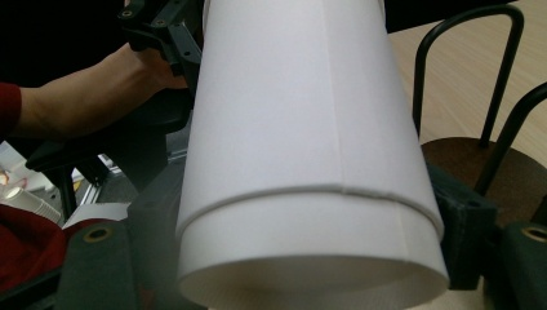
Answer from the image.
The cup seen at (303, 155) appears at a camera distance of 5.4 centimetres.
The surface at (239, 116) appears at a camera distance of 6.2 centimetres.
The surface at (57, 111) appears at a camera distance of 37.3 centimetres.
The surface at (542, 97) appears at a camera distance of 12.2 centimetres.
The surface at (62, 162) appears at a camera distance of 43.0 centimetres.
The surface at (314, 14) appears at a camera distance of 7.2 centimetres.
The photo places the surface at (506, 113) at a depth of 28.5 centimetres.
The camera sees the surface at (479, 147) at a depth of 24.6 centimetres.
